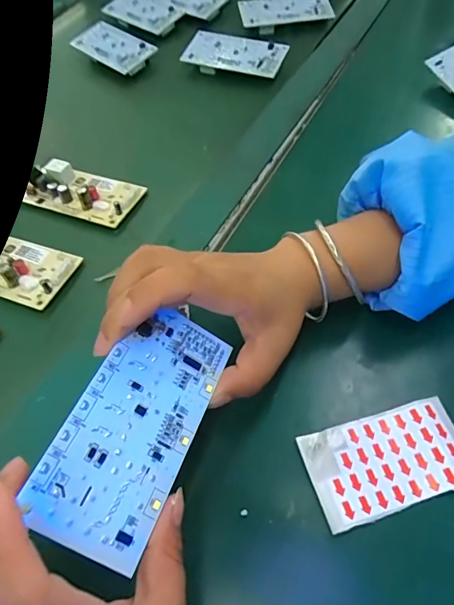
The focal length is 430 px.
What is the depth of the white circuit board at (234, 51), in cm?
48.3
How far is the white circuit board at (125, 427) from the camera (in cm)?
19.9
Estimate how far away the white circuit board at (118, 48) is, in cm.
52.0
